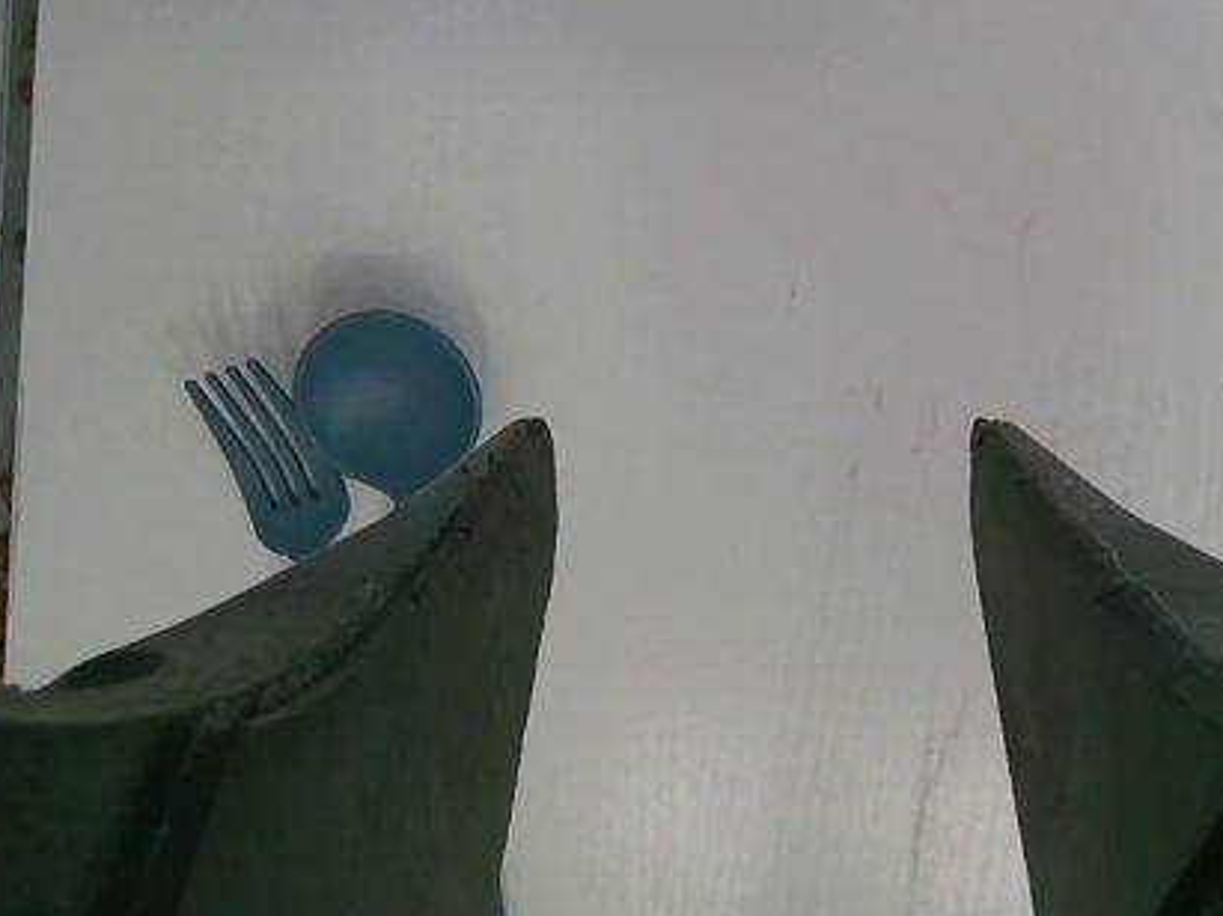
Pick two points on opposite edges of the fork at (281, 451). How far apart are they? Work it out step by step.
Physical span ≈ 2.0 cm
Edge pixels: (235, 474), (309, 438)
Apparent span = √((309 − 235)² + (474 − 438)²) = 82 px
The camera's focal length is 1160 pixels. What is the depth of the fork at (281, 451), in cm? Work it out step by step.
Distance from the camera = focal length × physical span ÷ apparent span = 1160 × 2.0 ÷ 82 = 28.3 cm
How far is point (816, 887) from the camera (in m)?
0.284
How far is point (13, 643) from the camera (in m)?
0.276
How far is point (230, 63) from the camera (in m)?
0.270
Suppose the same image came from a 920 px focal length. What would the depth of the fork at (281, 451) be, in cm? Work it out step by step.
Distance from the camera = focal length × physical span ÷ apparent span = 920 × 2.0 ÷ 82 = 22.4 cm
